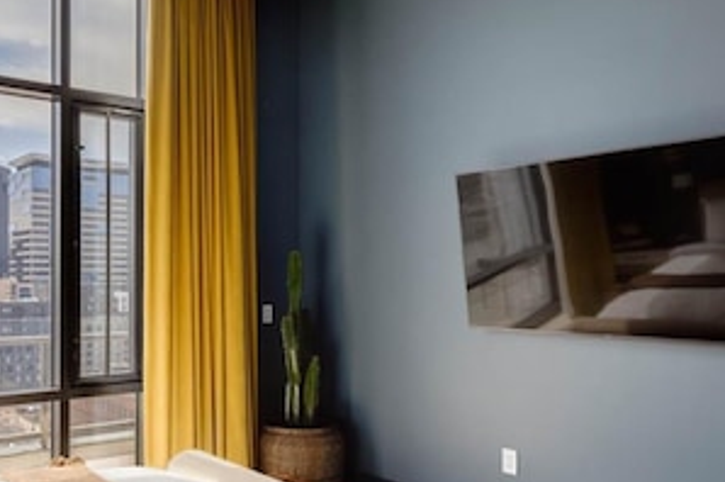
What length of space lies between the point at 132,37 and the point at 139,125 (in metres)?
0.47

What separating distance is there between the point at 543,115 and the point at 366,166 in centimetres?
103

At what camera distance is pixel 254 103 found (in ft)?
14.2

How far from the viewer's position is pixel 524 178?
340 centimetres

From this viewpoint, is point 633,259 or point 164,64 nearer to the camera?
point 633,259

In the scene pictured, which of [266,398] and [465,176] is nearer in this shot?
[465,176]

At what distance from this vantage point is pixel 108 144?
385 cm

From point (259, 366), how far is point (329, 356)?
41cm

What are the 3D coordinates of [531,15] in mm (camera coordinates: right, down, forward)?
(694, -969, 3599)

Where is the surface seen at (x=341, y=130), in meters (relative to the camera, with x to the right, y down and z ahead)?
(-0.14, -0.61, 4.37)

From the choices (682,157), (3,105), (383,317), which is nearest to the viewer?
(682,157)

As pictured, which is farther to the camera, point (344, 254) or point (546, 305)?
point (344, 254)

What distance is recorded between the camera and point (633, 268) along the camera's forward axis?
3110 mm

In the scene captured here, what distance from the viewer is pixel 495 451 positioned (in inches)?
143

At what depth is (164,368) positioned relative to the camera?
3767 mm

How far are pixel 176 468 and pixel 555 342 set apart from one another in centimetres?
175

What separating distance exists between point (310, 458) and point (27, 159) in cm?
210

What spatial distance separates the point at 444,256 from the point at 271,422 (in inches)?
55.5

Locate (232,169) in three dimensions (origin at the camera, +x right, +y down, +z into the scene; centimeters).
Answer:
(-72, -39, 412)

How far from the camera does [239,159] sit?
419cm

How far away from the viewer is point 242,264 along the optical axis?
13.7 ft

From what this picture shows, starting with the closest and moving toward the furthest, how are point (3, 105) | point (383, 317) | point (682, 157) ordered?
1. point (682, 157)
2. point (3, 105)
3. point (383, 317)

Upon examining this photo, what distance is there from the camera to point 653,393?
317 cm
